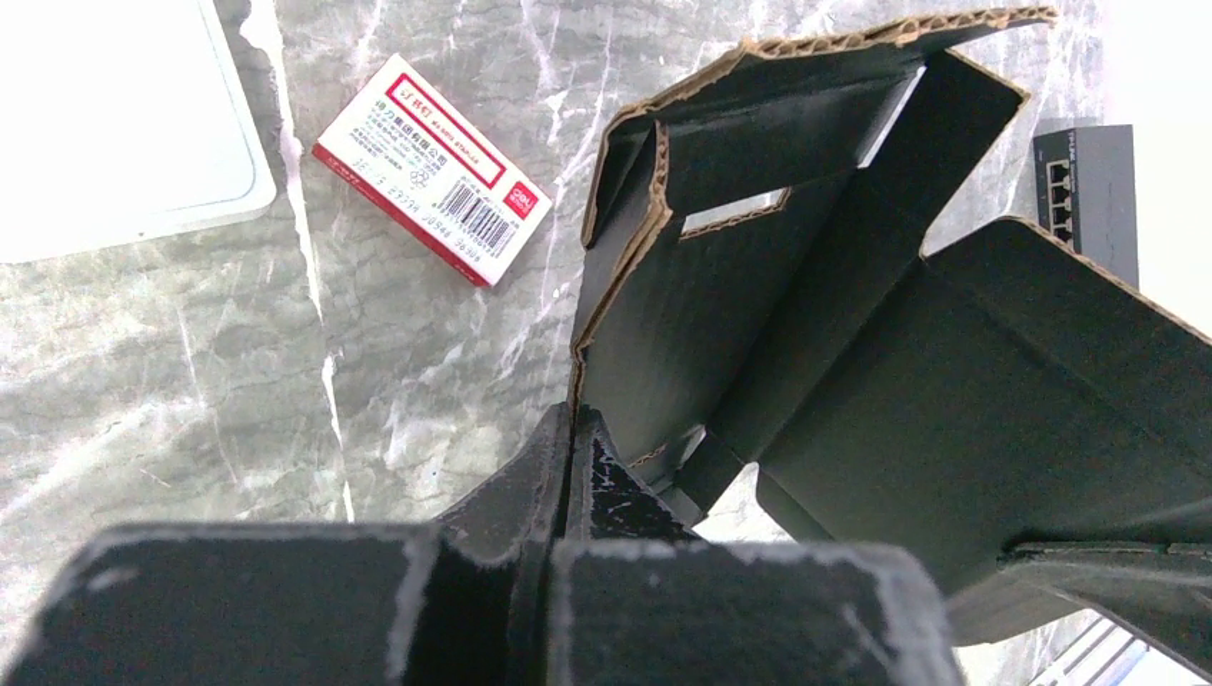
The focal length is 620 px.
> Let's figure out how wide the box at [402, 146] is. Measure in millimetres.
39 millimetres wide.
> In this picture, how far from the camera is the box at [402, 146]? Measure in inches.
Somewhere near 7.5 inches.
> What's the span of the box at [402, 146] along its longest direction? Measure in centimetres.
6.7 centimetres or so.
